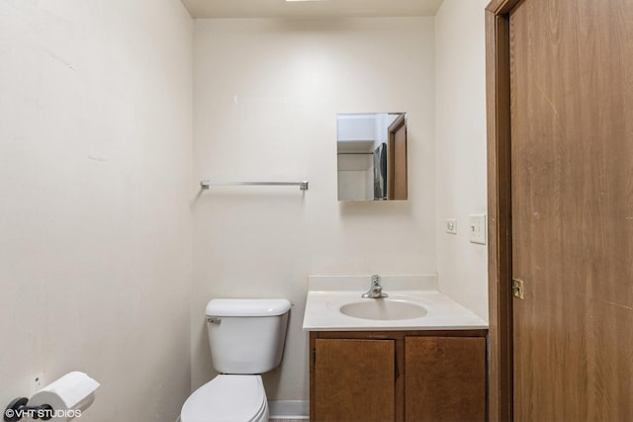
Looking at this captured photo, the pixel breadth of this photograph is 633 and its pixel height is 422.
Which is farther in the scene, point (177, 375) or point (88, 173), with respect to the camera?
point (177, 375)

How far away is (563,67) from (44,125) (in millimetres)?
1430

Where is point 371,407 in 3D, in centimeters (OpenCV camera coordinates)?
(22, 78, 129)

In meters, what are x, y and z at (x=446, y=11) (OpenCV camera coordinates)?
(0.69, -1.05, 1.72)

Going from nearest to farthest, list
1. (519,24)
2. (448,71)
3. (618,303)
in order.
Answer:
(618,303) → (519,24) → (448,71)

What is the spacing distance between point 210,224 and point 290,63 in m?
1.05

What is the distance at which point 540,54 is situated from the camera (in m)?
1.03

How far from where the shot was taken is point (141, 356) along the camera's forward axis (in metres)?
1.33

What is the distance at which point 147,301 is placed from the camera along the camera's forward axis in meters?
1.39

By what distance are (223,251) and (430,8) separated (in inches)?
71.4

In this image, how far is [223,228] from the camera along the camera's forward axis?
1.91 metres

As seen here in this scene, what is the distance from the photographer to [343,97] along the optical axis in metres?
1.90

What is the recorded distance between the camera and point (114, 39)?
45.7 inches

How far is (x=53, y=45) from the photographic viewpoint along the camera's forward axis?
89 centimetres

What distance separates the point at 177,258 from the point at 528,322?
1.58m

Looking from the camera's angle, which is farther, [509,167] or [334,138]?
[334,138]

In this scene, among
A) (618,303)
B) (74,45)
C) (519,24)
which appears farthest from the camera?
(519,24)

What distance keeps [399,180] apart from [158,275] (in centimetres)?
132

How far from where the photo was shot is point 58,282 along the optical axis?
0.91m

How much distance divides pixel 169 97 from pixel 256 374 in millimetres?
1505

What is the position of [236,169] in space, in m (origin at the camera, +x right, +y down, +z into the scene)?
(-0.47, -0.24, 1.92)

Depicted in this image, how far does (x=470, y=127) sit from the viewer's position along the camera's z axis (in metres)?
1.45

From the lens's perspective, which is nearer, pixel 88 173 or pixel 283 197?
pixel 88 173
